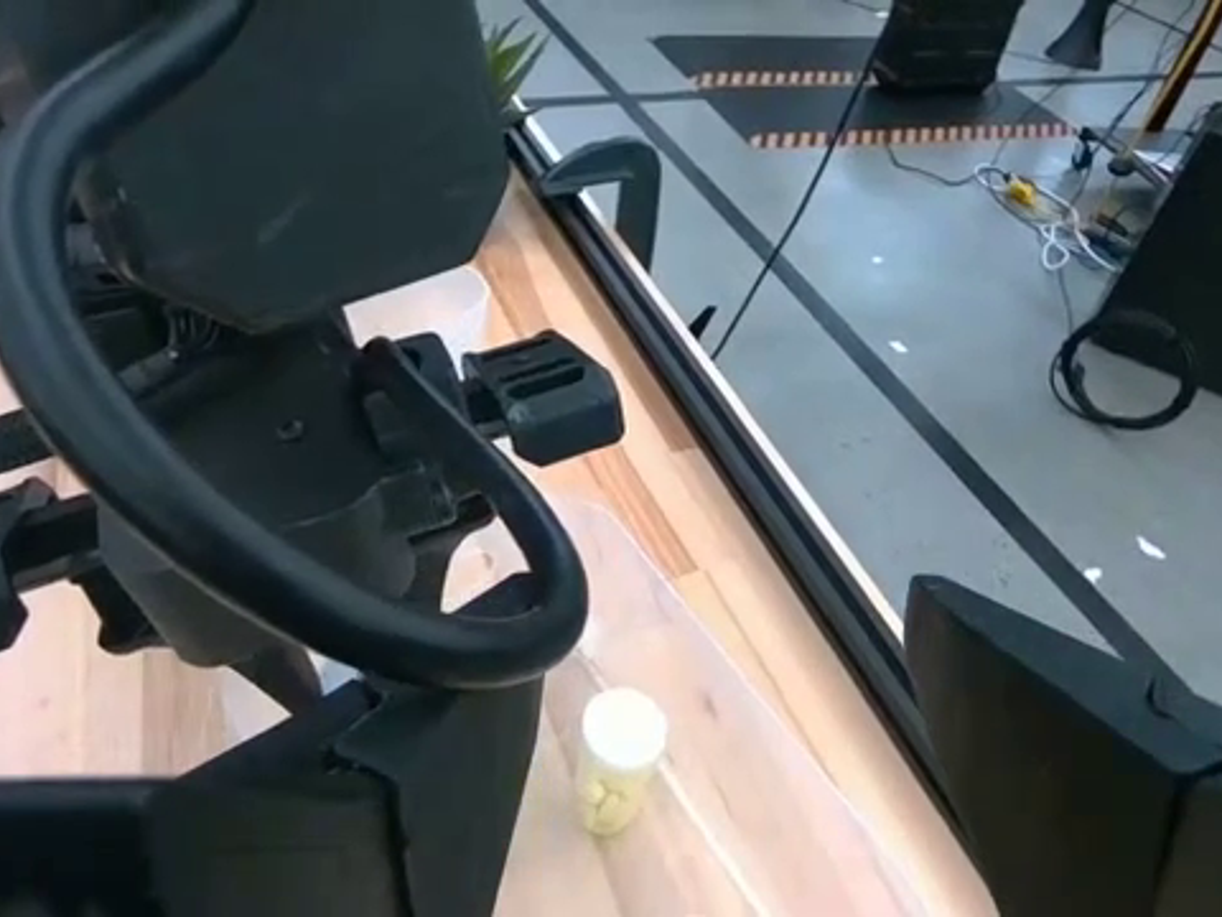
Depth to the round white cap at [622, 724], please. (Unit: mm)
267
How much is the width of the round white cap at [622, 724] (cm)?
2.6
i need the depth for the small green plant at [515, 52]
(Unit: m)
0.552
